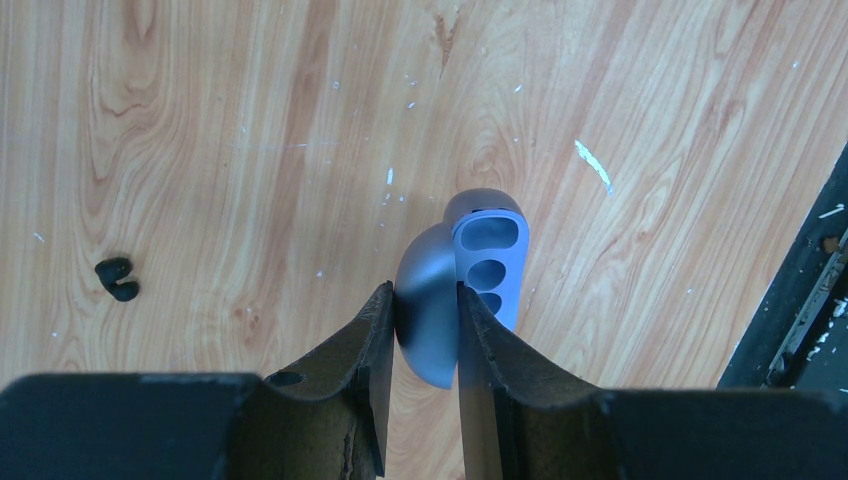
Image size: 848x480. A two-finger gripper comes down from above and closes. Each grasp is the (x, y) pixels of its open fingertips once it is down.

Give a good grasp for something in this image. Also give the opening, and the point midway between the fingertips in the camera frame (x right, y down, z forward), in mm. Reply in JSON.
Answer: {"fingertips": [[96, 283], [150, 271]], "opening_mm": 38, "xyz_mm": [-186, 20, 258]}

